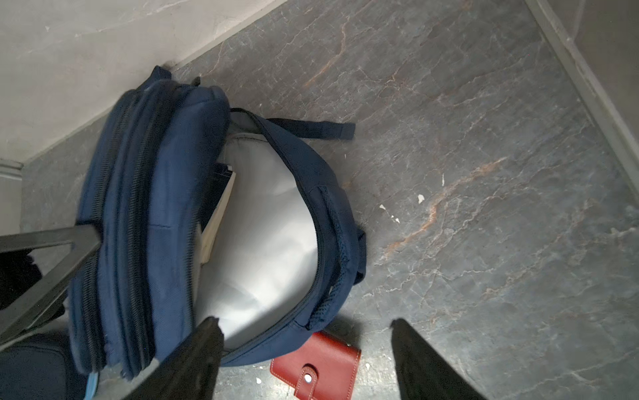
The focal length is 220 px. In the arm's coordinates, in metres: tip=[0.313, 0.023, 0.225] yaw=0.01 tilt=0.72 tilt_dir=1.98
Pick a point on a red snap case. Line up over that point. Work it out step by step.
Red snap case: pixel (316, 364)
Where the gripper would land: (362, 274)
Offset right in the picture ≈ -0.056 m
Offset up in the picture ≈ -0.098 m
Picture right, in the arm's axes = (cos(yaw), sin(yaw)) = (cos(0.01), sin(0.01)) = (1.000, 0.010)
Picture up, in the arm's axes = (-sin(yaw), cos(yaw)) = (-0.010, 1.000)
Move = offset right · picture right + offset up · picture up = -0.056 · (1.000, 0.010) + (-0.098) · (-0.010, 1.000) = (-0.055, -0.099) m
Goal = tip + move = (0.313, 0.023) + (-0.055, -0.099) = (0.258, -0.076) m
Length of the move = √((-0.055)² + (-0.099)²) = 0.113 m
Lined up to begin with (within 0.02 m)? 0.113 ≥ 0.02, so no
